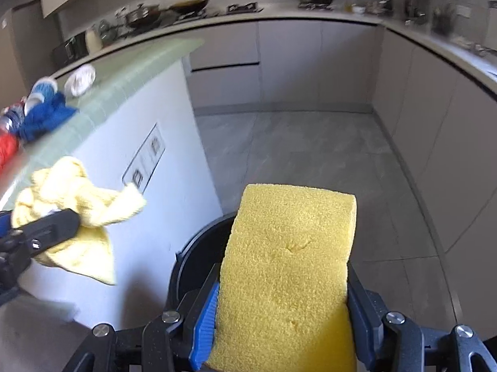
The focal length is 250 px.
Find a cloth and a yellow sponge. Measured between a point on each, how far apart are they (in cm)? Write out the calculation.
Cloth: pixel (74, 206), depth ≈ 11.0 cm
Yellow sponge: pixel (290, 283), depth ≈ 10.0 cm
Offset in the image plane ≈ 13.2 cm
Depth offset = 11.0 − 10.0 = 1.0 cm
Straight-line distance = √(offset in the image plane² + depth offset²) = √(13.2² + 1.0²) = 13.2 cm
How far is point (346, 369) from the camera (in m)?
0.073
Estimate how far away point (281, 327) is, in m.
0.087
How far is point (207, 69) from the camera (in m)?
1.559
